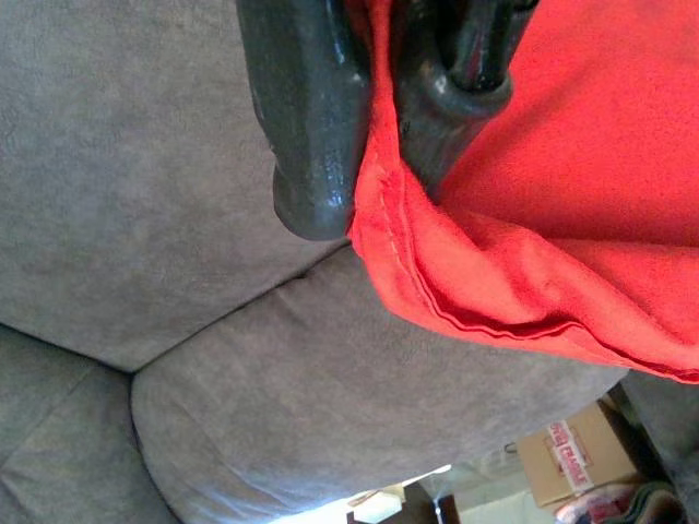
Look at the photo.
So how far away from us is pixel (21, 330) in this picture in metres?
0.470
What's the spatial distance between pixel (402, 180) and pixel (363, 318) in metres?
0.327
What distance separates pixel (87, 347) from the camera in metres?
0.499
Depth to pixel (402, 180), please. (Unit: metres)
0.060
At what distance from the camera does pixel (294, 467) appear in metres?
0.460
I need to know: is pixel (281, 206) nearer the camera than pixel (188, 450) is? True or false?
True.
